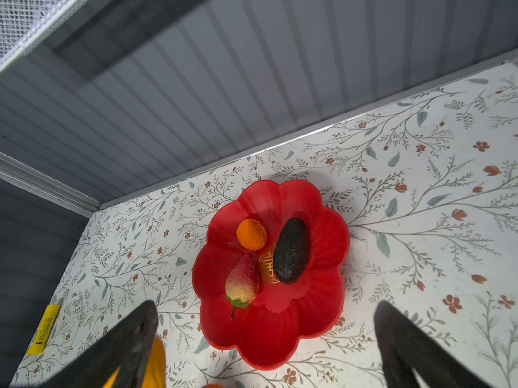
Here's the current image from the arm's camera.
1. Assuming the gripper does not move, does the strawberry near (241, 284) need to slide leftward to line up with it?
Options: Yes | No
No
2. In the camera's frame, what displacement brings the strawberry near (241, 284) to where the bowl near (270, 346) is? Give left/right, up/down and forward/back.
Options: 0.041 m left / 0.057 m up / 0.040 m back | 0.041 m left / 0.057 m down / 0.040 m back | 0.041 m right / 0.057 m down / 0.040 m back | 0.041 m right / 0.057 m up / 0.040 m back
0.041 m right / 0.057 m down / 0.040 m back
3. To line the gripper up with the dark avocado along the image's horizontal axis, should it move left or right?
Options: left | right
right
